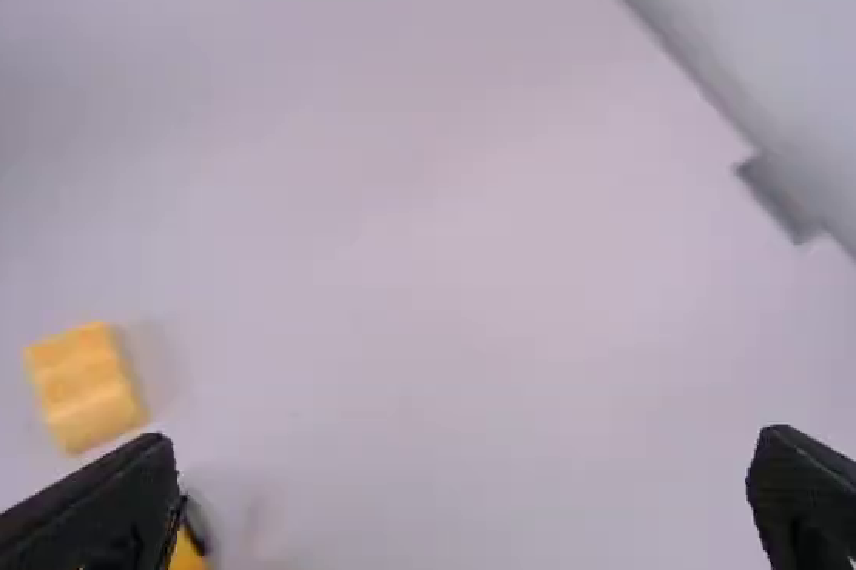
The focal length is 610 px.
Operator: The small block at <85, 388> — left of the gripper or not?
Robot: Yes
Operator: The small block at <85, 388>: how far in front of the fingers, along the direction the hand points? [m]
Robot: About 0.125 meters.
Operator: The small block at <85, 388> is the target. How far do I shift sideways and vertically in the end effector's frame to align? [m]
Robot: Left 0.157 meters, then down 0.089 meters.
